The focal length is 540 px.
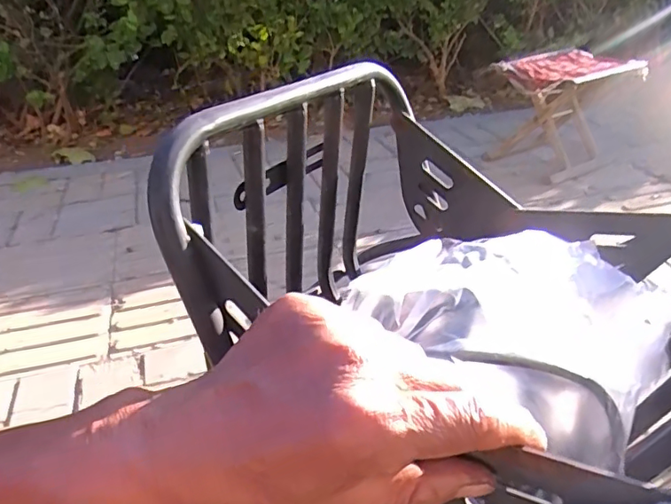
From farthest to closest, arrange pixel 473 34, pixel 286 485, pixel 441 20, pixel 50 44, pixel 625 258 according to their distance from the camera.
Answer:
pixel 473 34, pixel 441 20, pixel 50 44, pixel 625 258, pixel 286 485

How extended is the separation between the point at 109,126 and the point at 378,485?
228.8 cm

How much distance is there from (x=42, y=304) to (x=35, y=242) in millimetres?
316

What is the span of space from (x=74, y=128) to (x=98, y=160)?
14.21 inches

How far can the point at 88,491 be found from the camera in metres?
0.193

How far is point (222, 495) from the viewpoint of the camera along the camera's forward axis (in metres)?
0.185

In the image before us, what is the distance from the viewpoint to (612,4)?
2409mm

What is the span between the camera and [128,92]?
7.715 ft

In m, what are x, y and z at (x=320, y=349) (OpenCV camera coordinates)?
(-0.005, 0.035, 0.197)

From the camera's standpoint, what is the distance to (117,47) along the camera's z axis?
1910mm

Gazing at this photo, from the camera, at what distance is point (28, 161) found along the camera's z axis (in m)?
1.939

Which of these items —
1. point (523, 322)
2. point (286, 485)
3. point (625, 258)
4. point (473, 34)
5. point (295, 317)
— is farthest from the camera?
point (473, 34)

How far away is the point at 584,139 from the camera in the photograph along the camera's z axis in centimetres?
180.8

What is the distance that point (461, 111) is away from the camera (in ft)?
7.583

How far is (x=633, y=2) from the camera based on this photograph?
7.776 ft

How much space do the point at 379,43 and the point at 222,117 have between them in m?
2.064

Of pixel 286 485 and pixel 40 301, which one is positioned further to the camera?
pixel 40 301

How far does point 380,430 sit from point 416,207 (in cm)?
29.8

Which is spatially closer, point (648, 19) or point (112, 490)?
point (112, 490)

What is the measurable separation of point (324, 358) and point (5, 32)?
6.657 ft

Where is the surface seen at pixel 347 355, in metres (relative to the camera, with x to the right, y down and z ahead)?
(0.004, 0.037, 0.192)

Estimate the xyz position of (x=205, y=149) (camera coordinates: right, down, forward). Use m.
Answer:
(-0.063, -0.050, 0.262)
